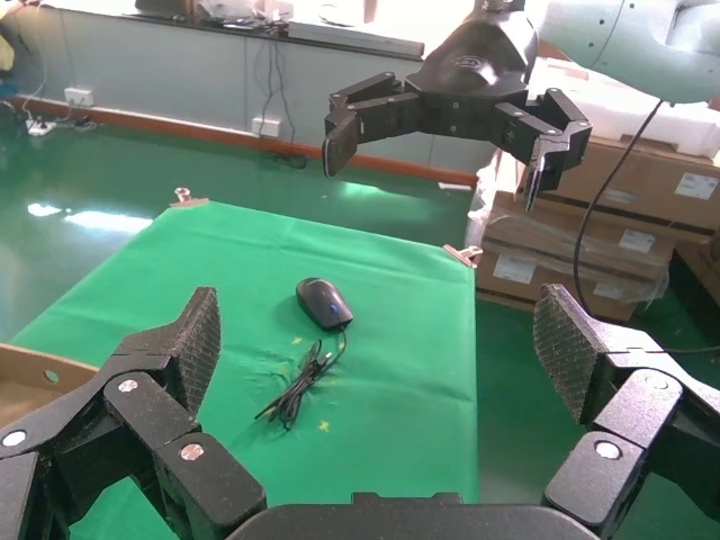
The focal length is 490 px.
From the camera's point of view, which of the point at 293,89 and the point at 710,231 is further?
the point at 293,89

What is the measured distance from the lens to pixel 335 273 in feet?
2.64

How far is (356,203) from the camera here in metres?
2.71

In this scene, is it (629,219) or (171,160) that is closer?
(629,219)

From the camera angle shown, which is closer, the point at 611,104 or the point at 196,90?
the point at 611,104

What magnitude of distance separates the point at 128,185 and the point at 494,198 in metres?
1.93

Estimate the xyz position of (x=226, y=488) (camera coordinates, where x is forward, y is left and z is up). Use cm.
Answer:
(7.7, 2.1, -3.5)

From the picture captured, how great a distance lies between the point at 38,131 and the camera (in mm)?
3102

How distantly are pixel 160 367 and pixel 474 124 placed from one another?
275 millimetres

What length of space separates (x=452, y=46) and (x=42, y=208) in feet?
8.31

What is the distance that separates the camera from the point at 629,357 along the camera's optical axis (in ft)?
0.38

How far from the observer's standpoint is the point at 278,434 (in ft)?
1.74

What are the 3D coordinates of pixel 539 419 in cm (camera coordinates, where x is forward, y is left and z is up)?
(157.6, -57.5, -47.9)

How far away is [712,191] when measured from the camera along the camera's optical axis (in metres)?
1.64

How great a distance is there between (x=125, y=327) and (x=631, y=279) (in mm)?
1804

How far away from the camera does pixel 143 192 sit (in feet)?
8.35

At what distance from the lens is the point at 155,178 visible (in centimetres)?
271.2
